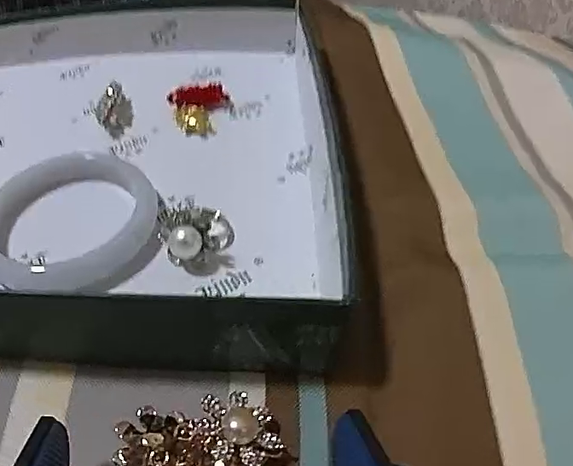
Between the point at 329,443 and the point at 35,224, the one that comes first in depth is the point at 329,443.
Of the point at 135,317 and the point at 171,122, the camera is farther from the point at 171,122.
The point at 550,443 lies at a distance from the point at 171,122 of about 0.201 m.
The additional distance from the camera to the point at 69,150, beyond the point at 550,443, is 0.085 m.
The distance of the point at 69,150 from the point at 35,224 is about 0.048 m.
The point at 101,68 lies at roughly 0.273 m from the camera.
